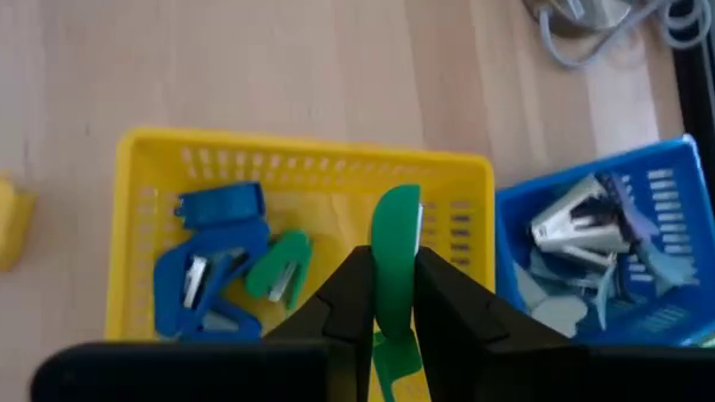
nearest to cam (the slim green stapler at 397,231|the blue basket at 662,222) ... slim green stapler
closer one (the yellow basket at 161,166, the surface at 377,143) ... yellow basket at 161,166
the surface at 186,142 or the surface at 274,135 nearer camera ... surface at 186,142
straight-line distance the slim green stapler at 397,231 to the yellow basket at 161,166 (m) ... 0.113
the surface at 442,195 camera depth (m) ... 0.204
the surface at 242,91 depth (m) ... 0.205
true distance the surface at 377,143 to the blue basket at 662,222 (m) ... 0.196
